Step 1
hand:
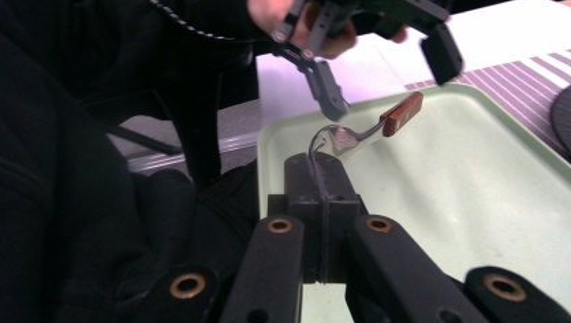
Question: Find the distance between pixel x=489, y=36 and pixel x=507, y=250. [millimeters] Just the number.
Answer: 364

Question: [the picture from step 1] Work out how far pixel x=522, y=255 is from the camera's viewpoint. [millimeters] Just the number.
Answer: 216

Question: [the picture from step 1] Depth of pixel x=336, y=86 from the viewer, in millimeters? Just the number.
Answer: 199

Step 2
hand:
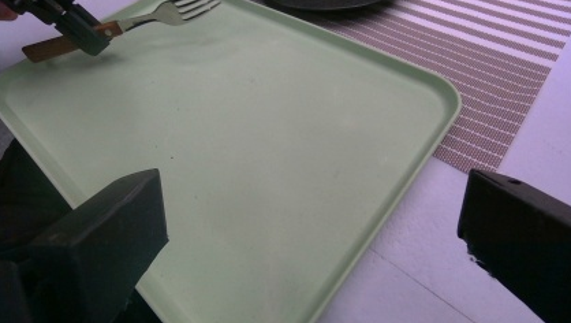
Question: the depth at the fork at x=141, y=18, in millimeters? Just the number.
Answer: 305

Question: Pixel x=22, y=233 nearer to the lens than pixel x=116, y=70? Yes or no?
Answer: yes

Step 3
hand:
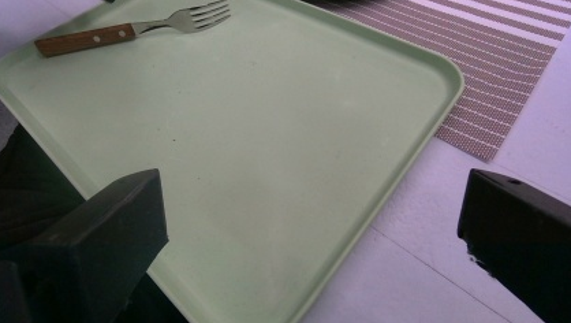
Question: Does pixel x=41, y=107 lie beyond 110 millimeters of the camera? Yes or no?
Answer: yes

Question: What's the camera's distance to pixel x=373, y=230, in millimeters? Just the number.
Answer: 188

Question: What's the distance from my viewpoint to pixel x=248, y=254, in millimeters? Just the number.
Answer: 184

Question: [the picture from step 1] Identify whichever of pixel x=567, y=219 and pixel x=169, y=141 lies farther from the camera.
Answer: pixel x=169, y=141

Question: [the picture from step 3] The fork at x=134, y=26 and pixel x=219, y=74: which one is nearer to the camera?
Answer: pixel x=219, y=74

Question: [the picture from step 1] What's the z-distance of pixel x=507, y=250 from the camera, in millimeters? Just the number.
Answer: 220

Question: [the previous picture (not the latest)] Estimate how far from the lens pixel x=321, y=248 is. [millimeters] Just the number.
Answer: 188

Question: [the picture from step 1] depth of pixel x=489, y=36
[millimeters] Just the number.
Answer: 441

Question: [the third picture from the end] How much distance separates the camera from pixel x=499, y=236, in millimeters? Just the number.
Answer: 229

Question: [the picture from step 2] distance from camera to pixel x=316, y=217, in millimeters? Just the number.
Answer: 200

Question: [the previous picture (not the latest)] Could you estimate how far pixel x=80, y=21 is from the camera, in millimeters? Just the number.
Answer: 273

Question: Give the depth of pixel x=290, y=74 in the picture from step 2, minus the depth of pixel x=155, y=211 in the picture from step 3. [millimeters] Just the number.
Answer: 198

